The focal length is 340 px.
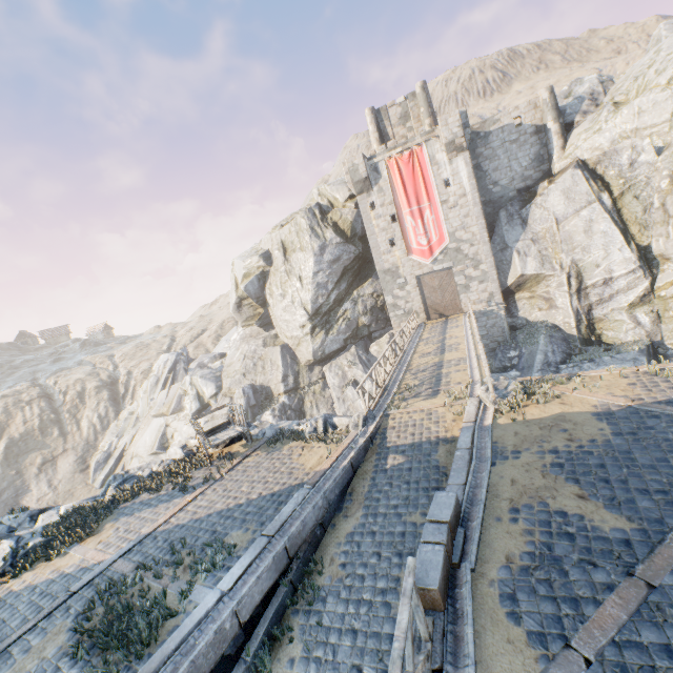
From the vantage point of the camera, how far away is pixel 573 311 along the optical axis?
22891 mm

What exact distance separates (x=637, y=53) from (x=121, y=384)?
89154 mm

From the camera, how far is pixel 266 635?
6.39 meters

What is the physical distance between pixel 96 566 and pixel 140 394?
41236mm

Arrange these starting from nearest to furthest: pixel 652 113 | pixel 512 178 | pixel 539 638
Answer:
pixel 539 638 < pixel 652 113 < pixel 512 178

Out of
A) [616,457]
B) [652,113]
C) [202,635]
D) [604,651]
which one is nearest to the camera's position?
[604,651]

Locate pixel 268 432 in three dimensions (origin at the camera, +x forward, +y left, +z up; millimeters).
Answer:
(13688, 2759, -3914)

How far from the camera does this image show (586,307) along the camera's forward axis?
74.1ft

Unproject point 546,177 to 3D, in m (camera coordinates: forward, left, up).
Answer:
(26.16, -16.31, 12.38)

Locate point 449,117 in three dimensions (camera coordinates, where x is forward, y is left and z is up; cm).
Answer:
(2456, -825, 1600)

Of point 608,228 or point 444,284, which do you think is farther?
point 444,284

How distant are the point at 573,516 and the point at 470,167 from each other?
84.4 feet

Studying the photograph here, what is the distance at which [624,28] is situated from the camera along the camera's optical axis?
71312mm

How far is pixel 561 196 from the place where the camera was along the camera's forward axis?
24.3 m

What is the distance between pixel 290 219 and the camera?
121 ft

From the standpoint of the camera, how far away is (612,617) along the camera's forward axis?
4.15 metres

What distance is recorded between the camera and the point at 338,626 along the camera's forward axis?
628 centimetres

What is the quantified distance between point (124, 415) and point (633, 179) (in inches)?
2177

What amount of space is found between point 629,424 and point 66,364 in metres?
81.5

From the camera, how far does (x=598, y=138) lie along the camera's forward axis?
23141 millimetres

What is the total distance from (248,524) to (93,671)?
3432mm

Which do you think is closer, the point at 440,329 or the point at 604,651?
the point at 604,651

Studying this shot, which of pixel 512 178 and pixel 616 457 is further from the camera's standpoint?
pixel 512 178
